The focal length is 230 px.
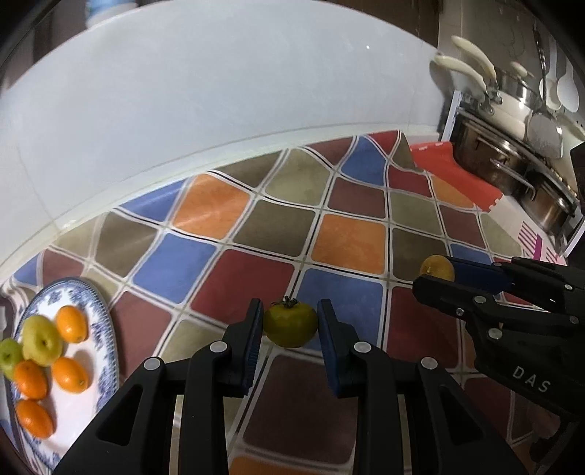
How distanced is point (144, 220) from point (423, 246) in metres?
0.291

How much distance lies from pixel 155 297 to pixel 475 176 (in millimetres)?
564

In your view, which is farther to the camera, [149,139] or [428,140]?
[428,140]

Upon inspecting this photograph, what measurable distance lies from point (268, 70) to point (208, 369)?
264 millimetres

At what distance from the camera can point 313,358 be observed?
5.40 inches

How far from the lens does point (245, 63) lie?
0.559 feet

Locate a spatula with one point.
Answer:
[548,124]

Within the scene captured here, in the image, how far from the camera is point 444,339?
138mm

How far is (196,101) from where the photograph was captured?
17.7 centimetres

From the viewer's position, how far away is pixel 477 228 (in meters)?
0.228

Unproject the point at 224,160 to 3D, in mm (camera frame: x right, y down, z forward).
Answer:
(-72, -96, 225)

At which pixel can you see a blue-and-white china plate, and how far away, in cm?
(106,322), 13.1 cm

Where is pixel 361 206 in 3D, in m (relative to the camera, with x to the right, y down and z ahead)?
(0.082, -0.048, 0.246)

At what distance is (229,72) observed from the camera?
0.560 ft

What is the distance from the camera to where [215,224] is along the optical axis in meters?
0.223

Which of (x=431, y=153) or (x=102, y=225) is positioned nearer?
(x=102, y=225)

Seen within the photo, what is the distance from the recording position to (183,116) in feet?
0.594

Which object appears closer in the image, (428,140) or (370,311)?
(370,311)

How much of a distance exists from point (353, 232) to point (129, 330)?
0.735ft
